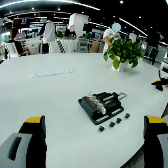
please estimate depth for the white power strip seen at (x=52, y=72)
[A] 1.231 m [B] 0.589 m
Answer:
B
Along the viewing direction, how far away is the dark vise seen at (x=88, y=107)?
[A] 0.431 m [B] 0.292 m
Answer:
B
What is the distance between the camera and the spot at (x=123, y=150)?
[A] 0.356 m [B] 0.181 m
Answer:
B
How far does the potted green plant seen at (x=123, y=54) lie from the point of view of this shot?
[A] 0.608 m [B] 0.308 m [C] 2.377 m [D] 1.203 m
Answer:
A
